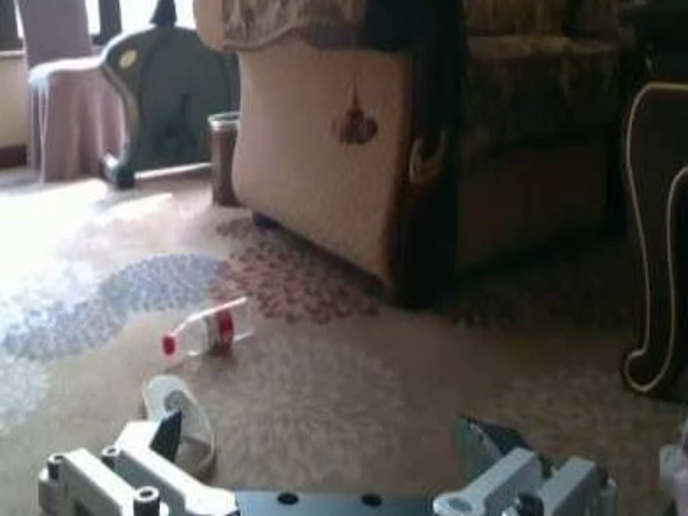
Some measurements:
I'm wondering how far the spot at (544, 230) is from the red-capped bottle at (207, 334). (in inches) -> 37.4 in.
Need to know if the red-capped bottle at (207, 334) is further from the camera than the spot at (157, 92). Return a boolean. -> False
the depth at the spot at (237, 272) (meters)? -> 1.577 m.
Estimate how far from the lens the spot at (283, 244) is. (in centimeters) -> 179.1 cm.
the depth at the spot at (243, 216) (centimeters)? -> 205.6 cm.
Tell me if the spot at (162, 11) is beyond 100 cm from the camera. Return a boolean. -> True
